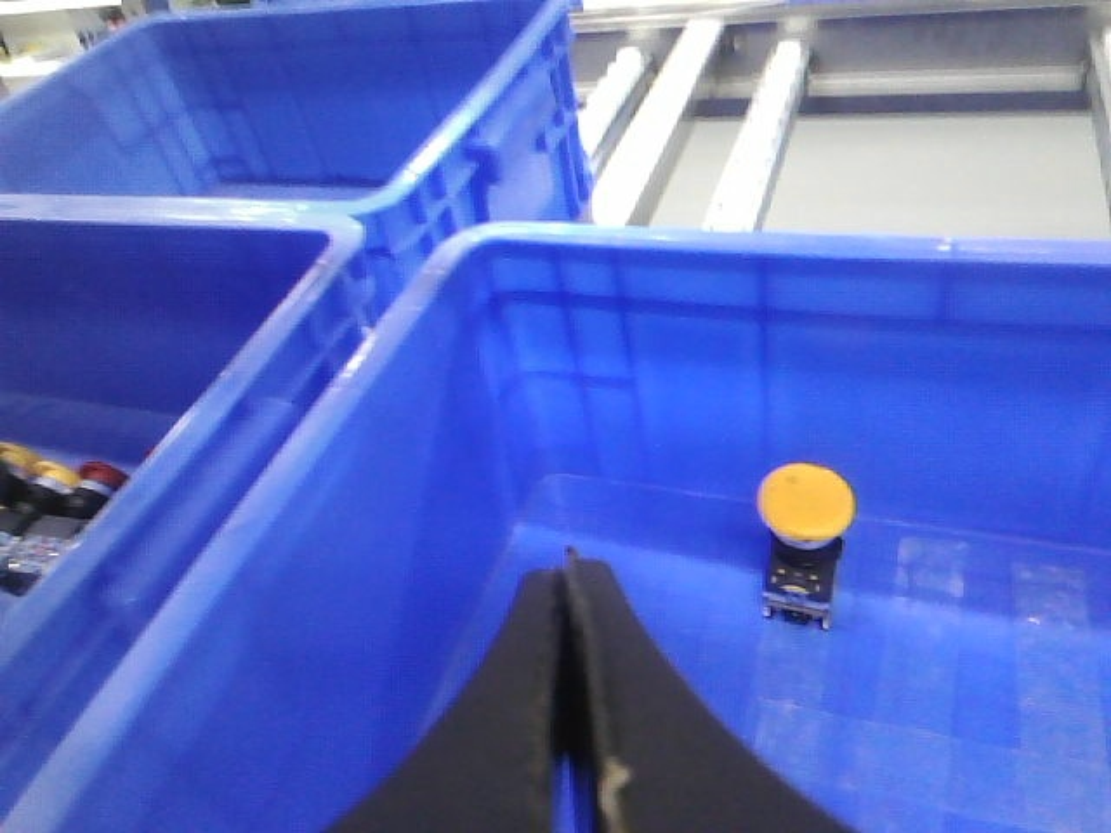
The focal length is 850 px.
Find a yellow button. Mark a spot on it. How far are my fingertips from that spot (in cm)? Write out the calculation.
Where the fingertips would meet: at (572, 631), depth ≈ 11.7 cm
Yellow button: at (804, 502), depth ≈ 35.2 cm
Ahead = object depth − fingertip depth = 35.2 − 11.7 = 23.5 cm
Right of the fingertips ≈ 10.1 cm
Down from the fingertips ≈ 1.1 cm
Distance = √(ahead² + right² + down²) = √(23.5² + 10.1² + 1.1²) = 25.6 cm
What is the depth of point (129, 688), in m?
0.24
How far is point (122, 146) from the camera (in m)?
0.75
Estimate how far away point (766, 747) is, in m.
0.36
